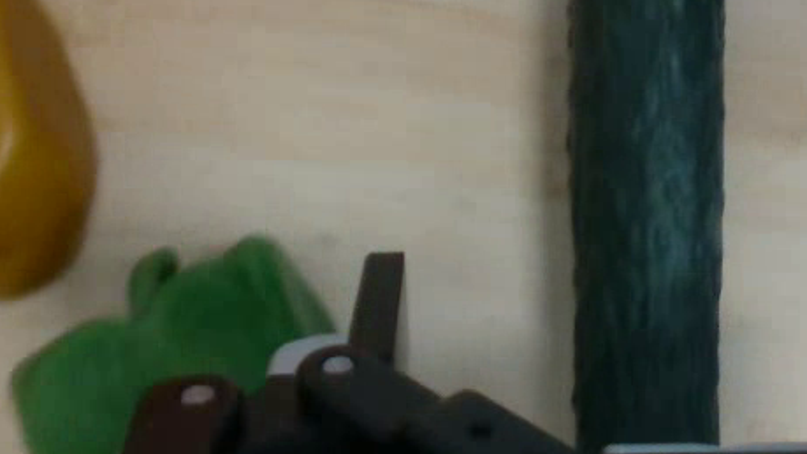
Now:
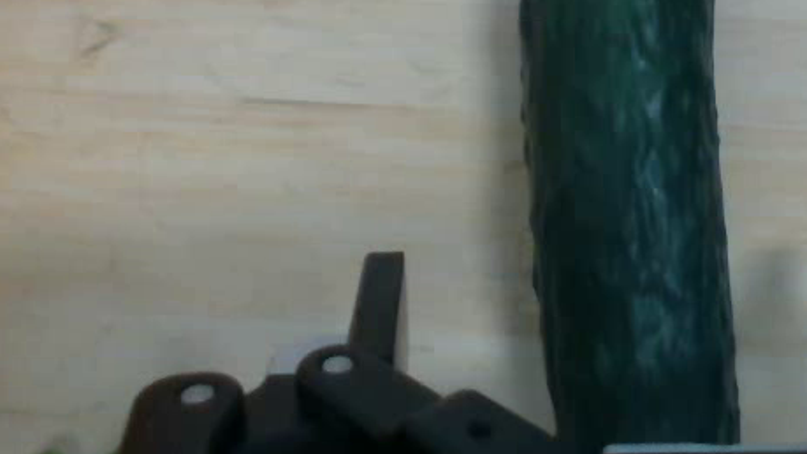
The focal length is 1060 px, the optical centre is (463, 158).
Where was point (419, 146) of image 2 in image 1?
[478, 39]
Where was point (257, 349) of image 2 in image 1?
[334, 190]
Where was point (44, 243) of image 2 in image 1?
[165, 91]
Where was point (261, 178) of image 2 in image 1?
[346, 54]
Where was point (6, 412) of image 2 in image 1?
[124, 224]
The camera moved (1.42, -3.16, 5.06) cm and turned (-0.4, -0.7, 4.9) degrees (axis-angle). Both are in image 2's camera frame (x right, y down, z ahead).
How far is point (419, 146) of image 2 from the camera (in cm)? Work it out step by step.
Same point in image 1: (478, 39)
Lens distortion: small
Corrected for the turn = (478, 39) rotated by (0.4, 0.7, -4.9) degrees = (480, 30)
Shift in y = 30 - 146 = -116 px
Pixels from centre = 30 - 158 = -128 px
Depth = (focal length * move down - pixels from centre * move ahead) / shift = (1060 * (-3.16) - (-128) * 5.06) / (-116) = (-3349.6 - (-647.68)) / (-116) = -2701.92 / (-116) = 23.3 cm
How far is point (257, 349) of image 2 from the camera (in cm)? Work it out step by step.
Same point in image 1: (334, 190)
Lens distortion: small
Corrected for the turn = (334, 190) rotated by (0.4, 0.7, -4.9) degrees = (350, 193)
Shift in y = 193 - 349 = -156 px
Pixels from centre = 193 - 158 = 35 px
Depth = (focal length * move down - pixels from centre * move ahead) / shift = (1060 * (-3.16) - 35 * 5.06) / (-156) = (-3349.6 - 177.1) / (-156) = -3526.7 / (-156) = 22.6 cm
